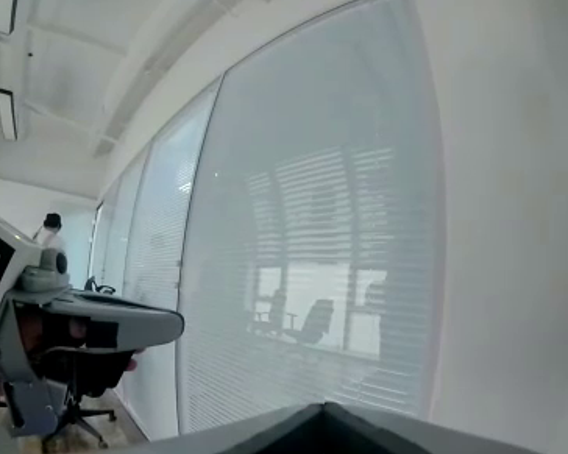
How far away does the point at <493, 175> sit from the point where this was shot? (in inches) 15.1 in
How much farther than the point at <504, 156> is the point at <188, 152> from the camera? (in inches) 40.1 in
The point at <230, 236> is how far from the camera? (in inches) 35.6 in
